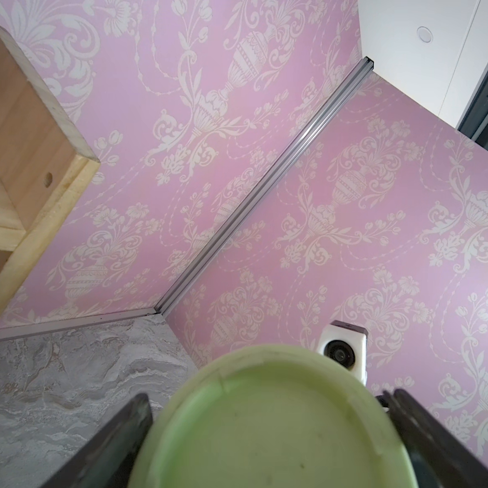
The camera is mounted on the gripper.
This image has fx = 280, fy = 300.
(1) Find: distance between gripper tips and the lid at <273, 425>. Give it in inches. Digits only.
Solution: 0.5
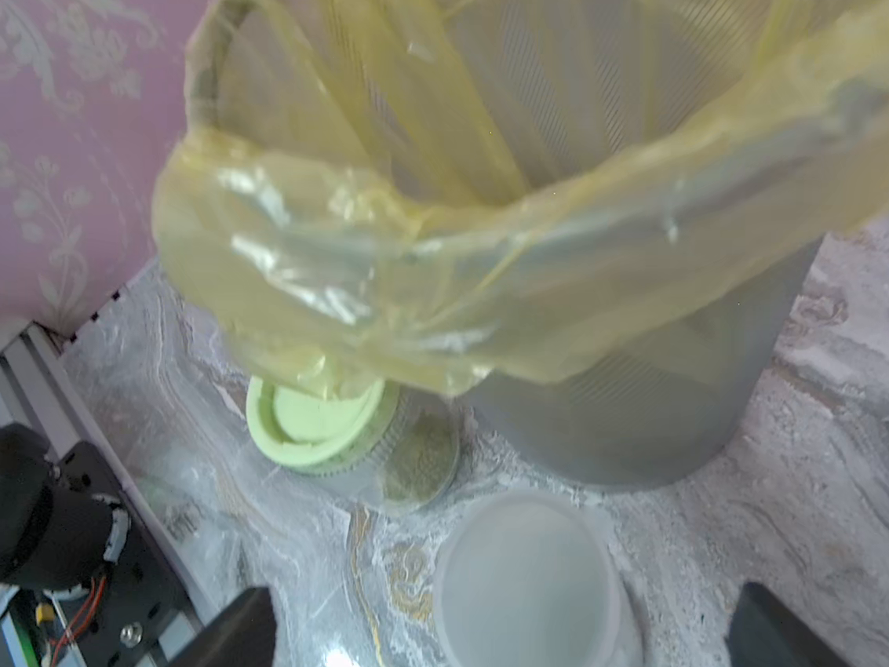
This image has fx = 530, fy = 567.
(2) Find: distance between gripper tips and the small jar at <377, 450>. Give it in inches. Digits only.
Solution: 7.0
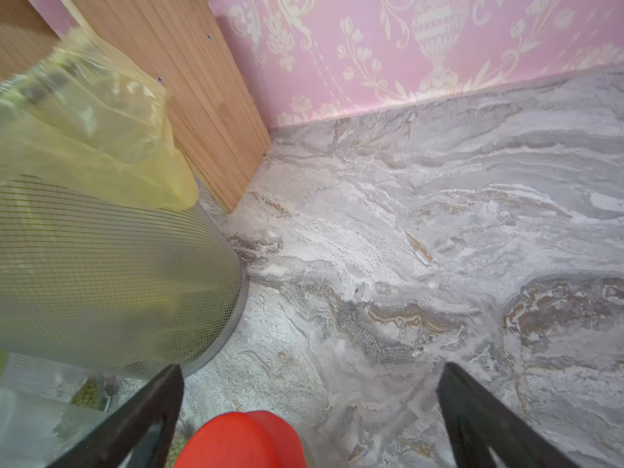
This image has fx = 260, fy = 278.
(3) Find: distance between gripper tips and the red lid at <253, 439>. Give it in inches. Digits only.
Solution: 2.2
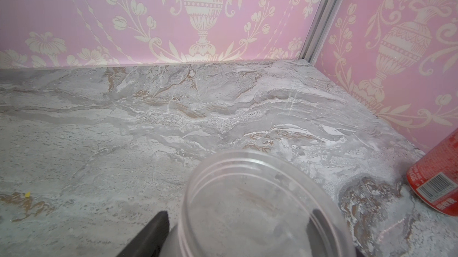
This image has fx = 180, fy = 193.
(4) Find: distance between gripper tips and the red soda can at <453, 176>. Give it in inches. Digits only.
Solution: 10.6
